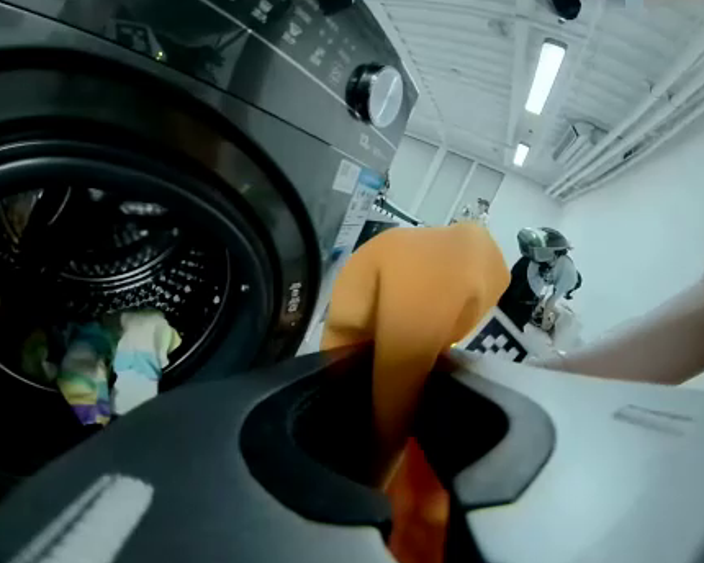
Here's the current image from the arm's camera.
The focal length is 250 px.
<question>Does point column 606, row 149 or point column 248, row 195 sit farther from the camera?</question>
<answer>point column 606, row 149</answer>
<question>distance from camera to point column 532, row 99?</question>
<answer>150.9cm</answer>
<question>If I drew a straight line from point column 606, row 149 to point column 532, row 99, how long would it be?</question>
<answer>116.8cm</answer>
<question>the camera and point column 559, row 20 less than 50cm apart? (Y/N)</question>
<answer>N</answer>
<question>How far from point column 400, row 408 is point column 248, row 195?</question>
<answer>18.2cm</answer>
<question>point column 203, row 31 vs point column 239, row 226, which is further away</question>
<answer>point column 239, row 226</answer>
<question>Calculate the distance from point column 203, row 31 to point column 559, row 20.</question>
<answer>234.8cm</answer>
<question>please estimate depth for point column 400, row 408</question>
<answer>9.7cm</answer>
